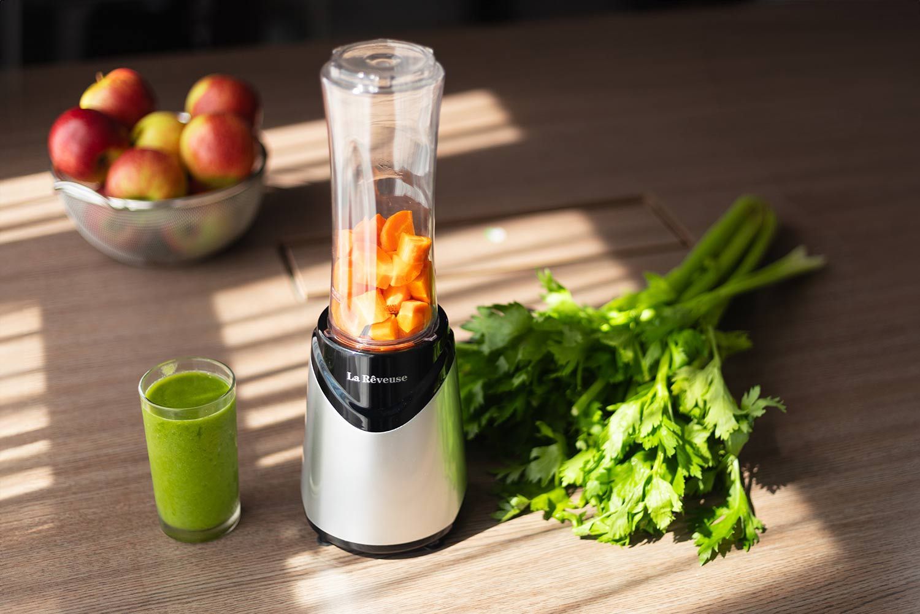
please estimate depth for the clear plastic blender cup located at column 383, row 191 about 3.3 feet
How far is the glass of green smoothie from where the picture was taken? about 3.4 feet
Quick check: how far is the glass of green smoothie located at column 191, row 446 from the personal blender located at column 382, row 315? about 0.5 feet
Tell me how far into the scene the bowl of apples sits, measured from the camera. about 4.2 feet
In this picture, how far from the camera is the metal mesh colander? about 4.2 feet
